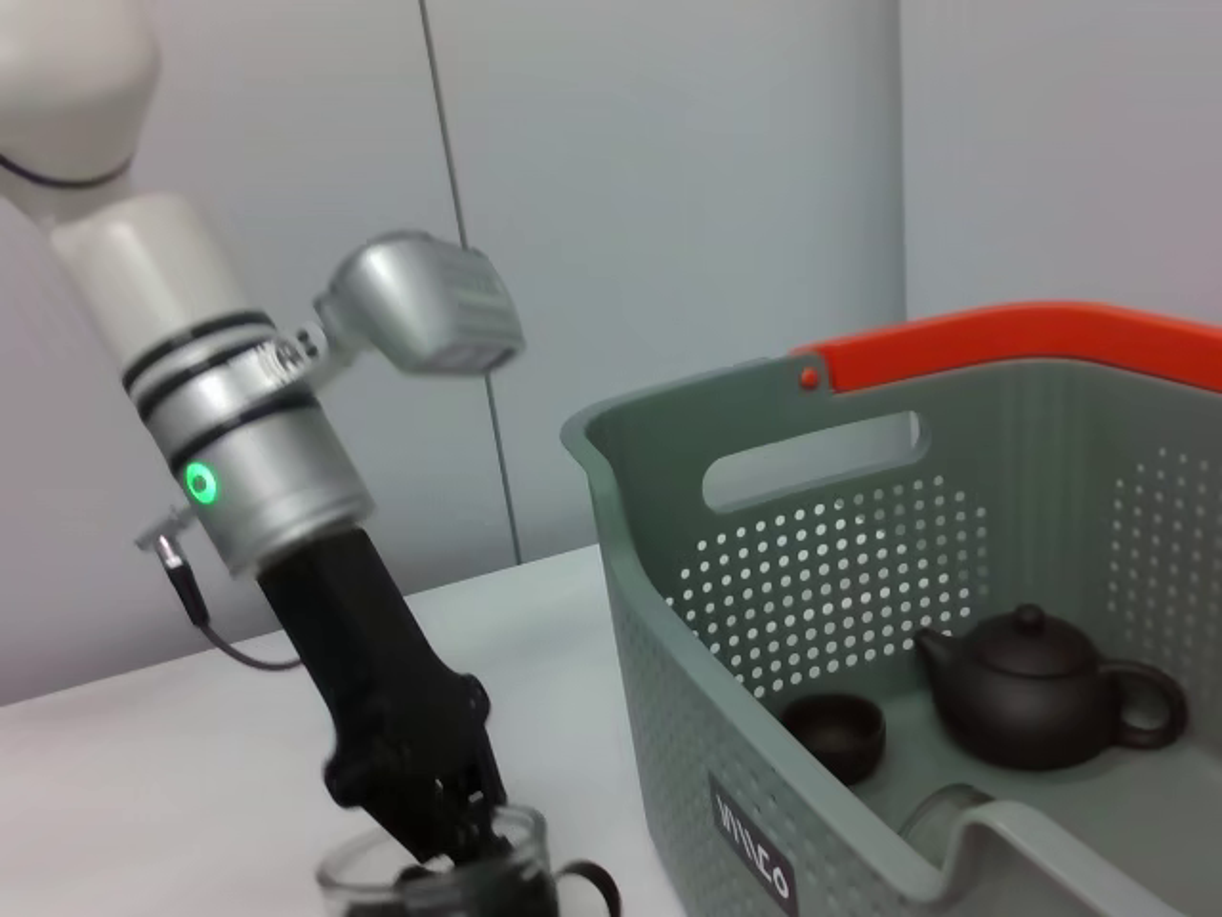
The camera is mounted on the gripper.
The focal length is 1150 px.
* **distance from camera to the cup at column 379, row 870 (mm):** 513
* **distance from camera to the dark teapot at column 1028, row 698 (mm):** 502
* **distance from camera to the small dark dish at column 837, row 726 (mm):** 535
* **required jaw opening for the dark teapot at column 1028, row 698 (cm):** 9.2
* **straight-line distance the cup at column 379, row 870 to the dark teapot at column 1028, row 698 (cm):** 29.3
